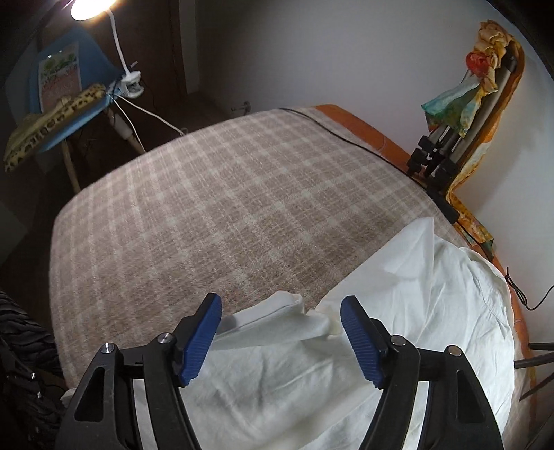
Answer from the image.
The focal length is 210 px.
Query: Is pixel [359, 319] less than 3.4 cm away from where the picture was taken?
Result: no
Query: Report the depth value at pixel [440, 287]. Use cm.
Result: 17.5 cm
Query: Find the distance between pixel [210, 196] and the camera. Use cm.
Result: 23.7 cm
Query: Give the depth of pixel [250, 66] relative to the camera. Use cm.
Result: 59.4 cm
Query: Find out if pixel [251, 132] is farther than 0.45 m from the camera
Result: no
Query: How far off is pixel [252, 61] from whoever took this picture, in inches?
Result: 22.4 in
